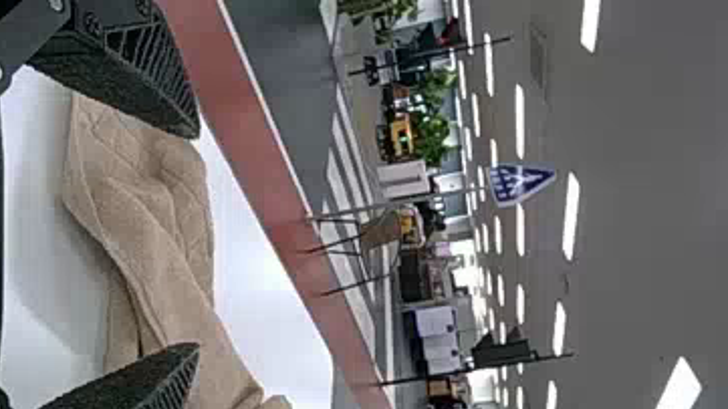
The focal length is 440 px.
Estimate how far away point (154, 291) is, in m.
0.34
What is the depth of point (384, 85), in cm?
851.1
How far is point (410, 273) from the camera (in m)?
8.85
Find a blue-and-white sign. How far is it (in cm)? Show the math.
Position in the image: (523, 184)
Opposite edges: (491, 185), (545, 185)
Size in pixels = 545 - 491 = 54 px
Real size ≈ 40.0 cm
Distance from the camera = focal length * real size / size in pixels = 440 * 40.0 / 54 = 325.9 cm
